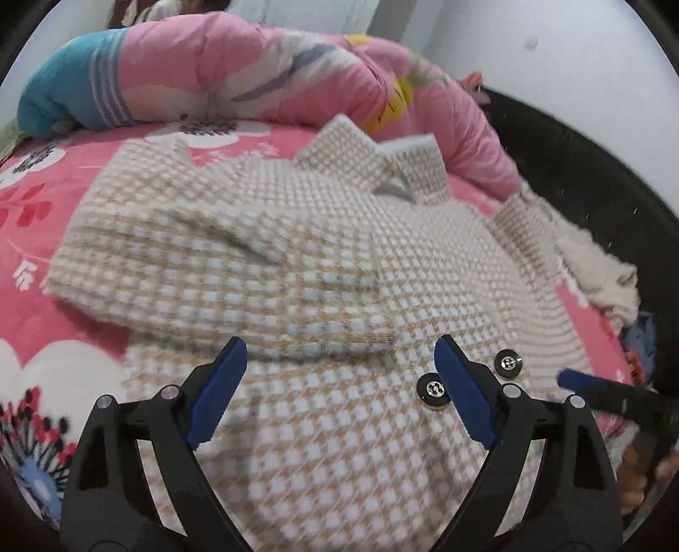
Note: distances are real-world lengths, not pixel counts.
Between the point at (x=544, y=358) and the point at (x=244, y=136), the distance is 0.528 m.
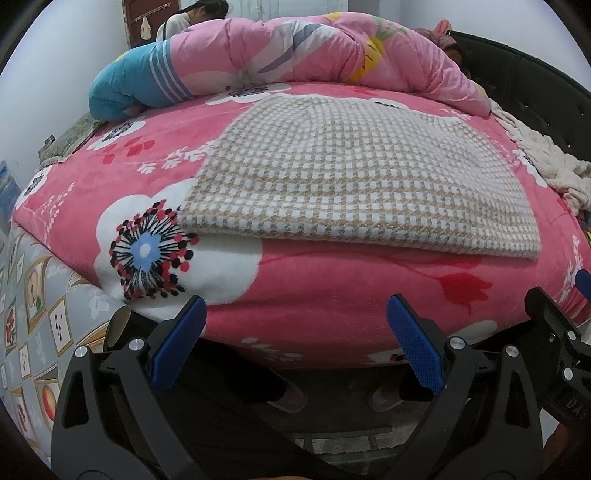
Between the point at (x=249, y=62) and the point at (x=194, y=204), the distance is 0.567 m.
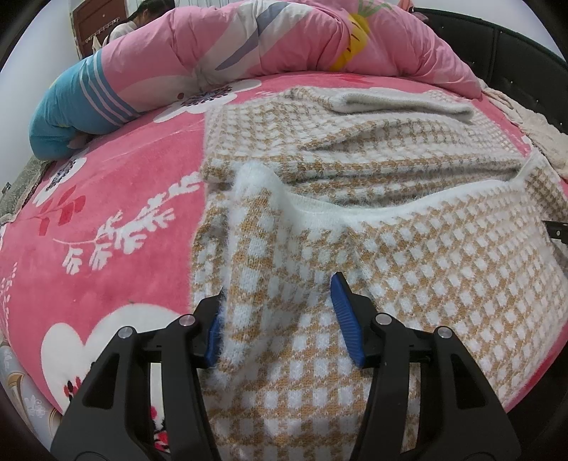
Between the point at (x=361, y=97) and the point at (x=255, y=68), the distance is 0.381 m.
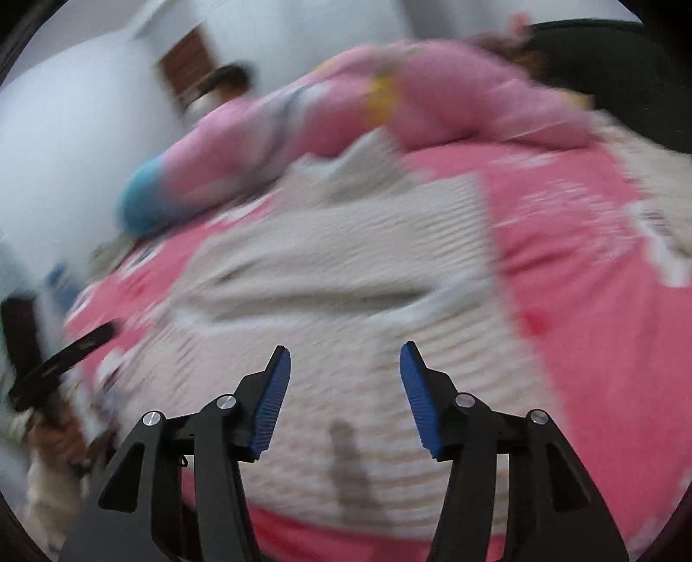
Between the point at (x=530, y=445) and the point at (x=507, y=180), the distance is 0.372 m.
